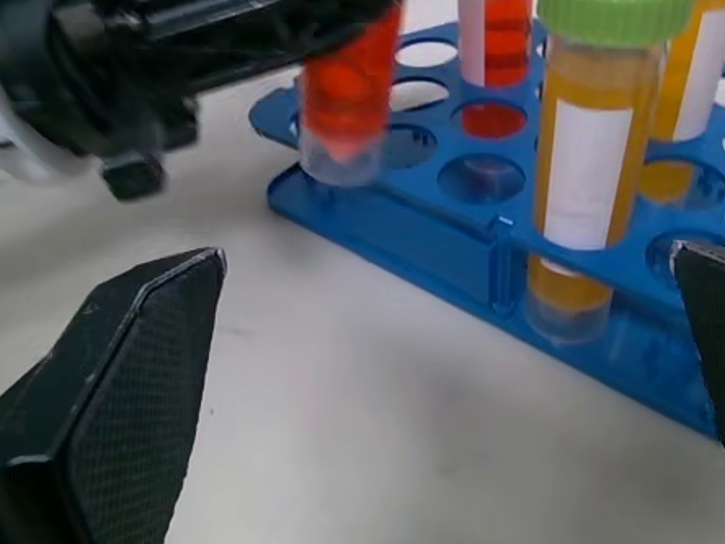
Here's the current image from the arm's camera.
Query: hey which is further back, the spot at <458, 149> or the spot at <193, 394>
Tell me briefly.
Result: Probably the spot at <458, 149>.
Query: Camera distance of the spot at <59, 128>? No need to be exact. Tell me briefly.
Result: It's 6in away.
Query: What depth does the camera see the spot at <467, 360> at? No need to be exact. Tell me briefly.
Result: Roughly 8in from the viewpoint.
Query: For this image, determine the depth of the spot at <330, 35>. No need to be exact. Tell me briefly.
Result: Somewhere near 6in.
